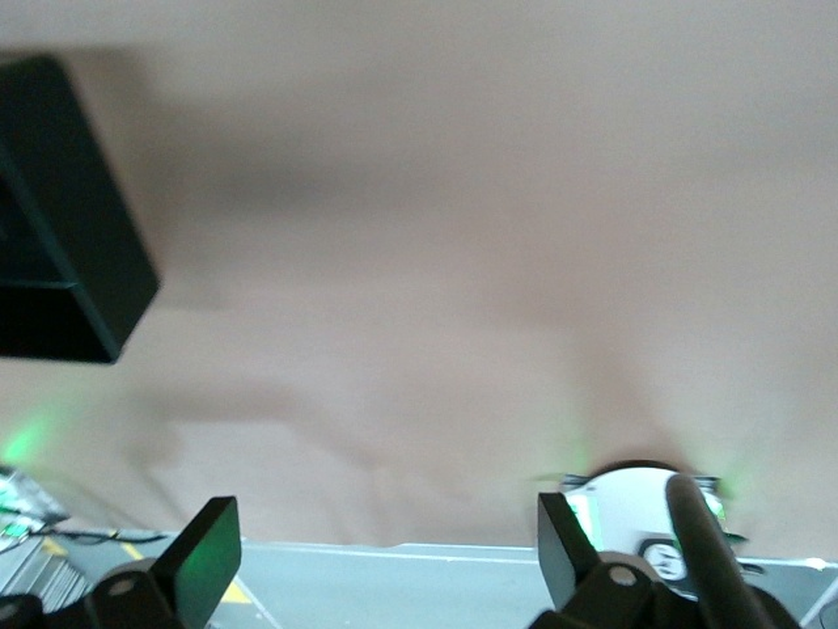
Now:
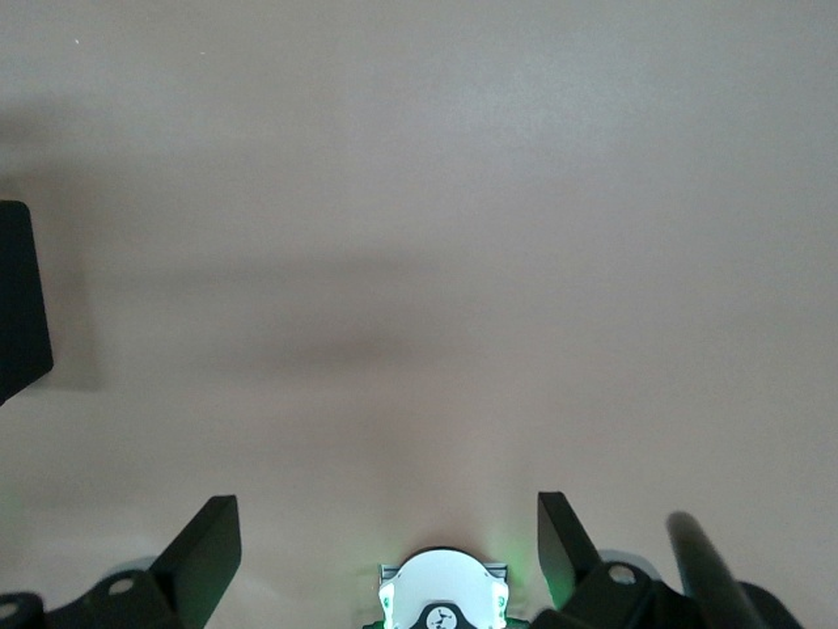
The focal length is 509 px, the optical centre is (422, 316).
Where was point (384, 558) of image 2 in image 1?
[566, 468]
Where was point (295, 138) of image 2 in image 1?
out of view
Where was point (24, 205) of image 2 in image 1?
[57, 67]
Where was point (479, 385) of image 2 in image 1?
[745, 300]
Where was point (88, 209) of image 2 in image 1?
[153, 66]
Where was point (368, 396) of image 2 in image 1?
[578, 314]
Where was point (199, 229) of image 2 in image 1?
[333, 89]
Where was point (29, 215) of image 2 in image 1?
[70, 83]
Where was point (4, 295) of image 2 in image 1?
[80, 220]
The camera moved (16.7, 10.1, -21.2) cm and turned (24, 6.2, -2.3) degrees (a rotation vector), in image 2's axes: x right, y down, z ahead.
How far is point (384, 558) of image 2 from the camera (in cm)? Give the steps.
Same point in image 1: (566, 468)
Lens distortion: small
Without the rotation = (566, 468) rotated by (-24, -6.2, 2.3) degrees = (524, 750)
Disparity in y = 750 - 558 = 192 px
Pixels from centre = 750 - 316 = 434 px
Depth = (focal length * move down - pixels from centre * move ahead) / disparity = (509 * 10.1 - 434 * (-21.2)) / 192 = (5140.9 - (-9200.8)) / 192 = 14341.7 / 192 = 74.7 cm
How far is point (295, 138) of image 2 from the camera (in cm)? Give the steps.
Same point in image 1: out of view, so can't triangulate
Estimated depth: about 59.0 cm
